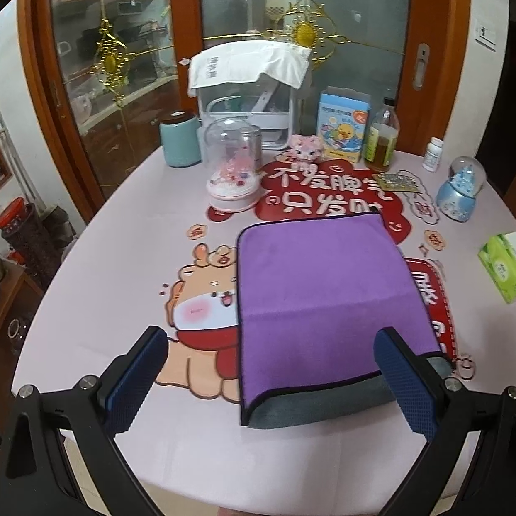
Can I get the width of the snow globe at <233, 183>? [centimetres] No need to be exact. ~9 cm
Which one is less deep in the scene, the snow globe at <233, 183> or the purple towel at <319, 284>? The purple towel
